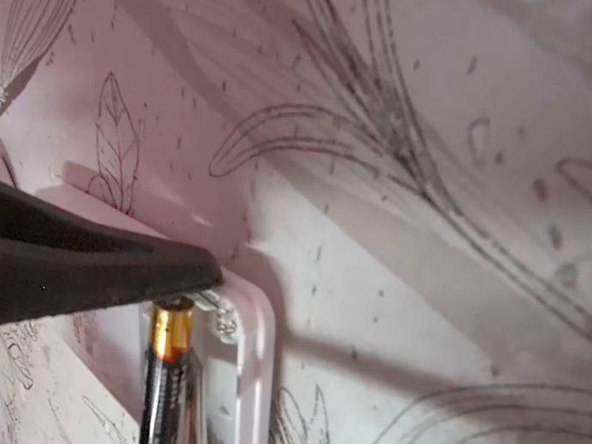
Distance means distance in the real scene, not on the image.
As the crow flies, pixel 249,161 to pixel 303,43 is 2.7 centimeters.
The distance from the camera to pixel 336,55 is 11.4 centimeters.
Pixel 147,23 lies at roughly 16.0 centimeters from the camera.
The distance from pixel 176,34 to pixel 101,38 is 4.4 centimeters.
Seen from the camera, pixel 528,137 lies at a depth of 9.1 centimeters.
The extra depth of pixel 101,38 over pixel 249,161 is 4.6 centimeters.
